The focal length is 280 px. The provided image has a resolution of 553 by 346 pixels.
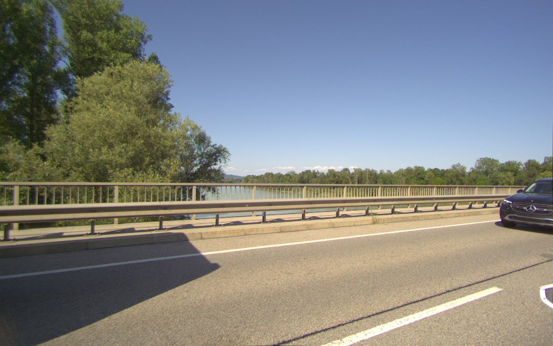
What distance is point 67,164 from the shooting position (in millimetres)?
9168

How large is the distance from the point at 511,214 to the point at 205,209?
374 inches

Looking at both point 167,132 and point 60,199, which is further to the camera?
point 167,132

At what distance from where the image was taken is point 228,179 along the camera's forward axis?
852 cm

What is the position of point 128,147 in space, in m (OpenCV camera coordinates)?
(-4.63, -0.82, 8.72)

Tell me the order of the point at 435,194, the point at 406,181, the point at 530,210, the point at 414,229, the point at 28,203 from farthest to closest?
the point at 406,181 → the point at 435,194 → the point at 530,210 → the point at 414,229 → the point at 28,203

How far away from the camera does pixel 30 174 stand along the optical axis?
3.58m

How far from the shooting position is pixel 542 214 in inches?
323

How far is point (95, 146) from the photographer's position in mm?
8982

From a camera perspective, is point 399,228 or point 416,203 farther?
point 416,203

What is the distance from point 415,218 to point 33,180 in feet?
33.8

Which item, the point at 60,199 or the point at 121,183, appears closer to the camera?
the point at 60,199

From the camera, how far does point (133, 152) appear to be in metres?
9.23

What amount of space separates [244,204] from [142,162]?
591 cm

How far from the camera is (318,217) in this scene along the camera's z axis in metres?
8.50

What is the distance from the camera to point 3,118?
9.48 ft

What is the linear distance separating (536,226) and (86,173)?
14726mm

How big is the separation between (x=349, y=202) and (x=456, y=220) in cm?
407

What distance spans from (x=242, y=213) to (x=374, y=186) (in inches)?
231

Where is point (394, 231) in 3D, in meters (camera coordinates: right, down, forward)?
(3.10, 1.45, 7.58)

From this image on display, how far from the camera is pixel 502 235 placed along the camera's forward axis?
7.46m

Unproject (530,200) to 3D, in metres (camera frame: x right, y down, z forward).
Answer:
(7.60, 0.74, 8.54)

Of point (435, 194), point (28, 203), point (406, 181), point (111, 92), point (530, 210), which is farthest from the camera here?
point (406, 181)
